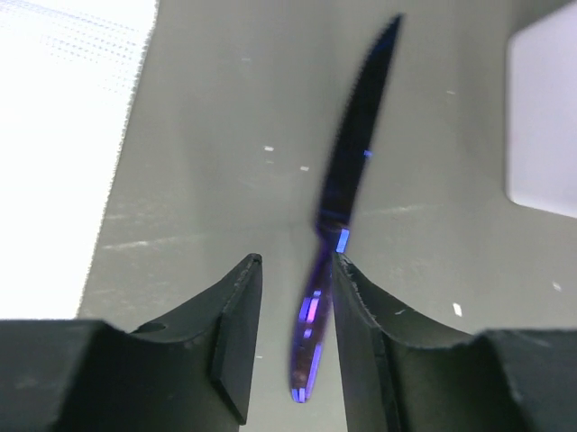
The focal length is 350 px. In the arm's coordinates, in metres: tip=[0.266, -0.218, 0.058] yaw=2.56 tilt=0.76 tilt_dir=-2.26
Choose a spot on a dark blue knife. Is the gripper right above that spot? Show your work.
Dark blue knife: pixel (352, 150)
Where the gripper would land: (288, 242)
Offset right in the image ~ 0.034 m
Offset up in the image ~ 0.049 m
Image right, in the arm's axes = (cos(yaw), sin(yaw)) = (cos(2.56), sin(2.56)) = (-0.836, 0.549)
Image up, in the arm's axes = (-sin(yaw), cos(yaw)) = (-0.549, -0.836)
Move = offset right * image right + offset up * image up = 0.034 * (-0.836, 0.549) + 0.049 * (-0.549, -0.836) = (-0.055, -0.022) m
Goal = tip + move = (0.266, -0.218) + (-0.055, -0.022) = (0.211, -0.240) m
Length of the move = sqrt((-0.055)**2 + (-0.022)**2) = 0.059 m
Lined up (within 0.02 m)? 0.059 >= 0.02, so no
